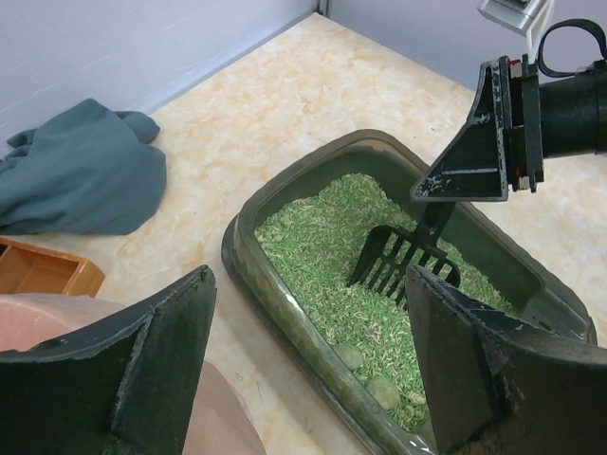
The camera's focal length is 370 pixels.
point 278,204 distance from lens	45.0 cm.
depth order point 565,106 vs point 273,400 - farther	Point 273,400.
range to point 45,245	45.4 cm.
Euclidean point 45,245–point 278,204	29.5 cm.
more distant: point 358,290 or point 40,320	Point 358,290.
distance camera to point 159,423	9.5 cm.
